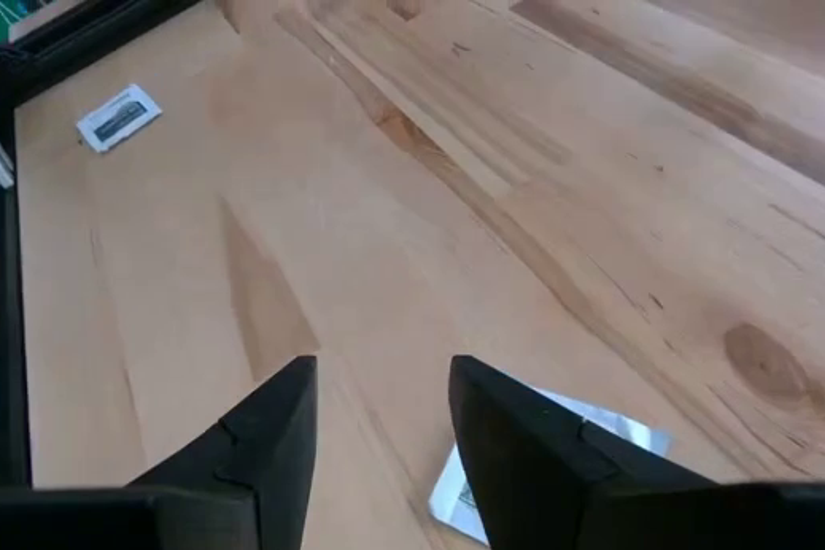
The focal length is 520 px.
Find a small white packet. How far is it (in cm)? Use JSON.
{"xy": [129, 112], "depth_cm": 35.0}
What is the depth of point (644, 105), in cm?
22.1
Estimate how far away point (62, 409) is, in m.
0.227
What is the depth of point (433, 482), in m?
0.164
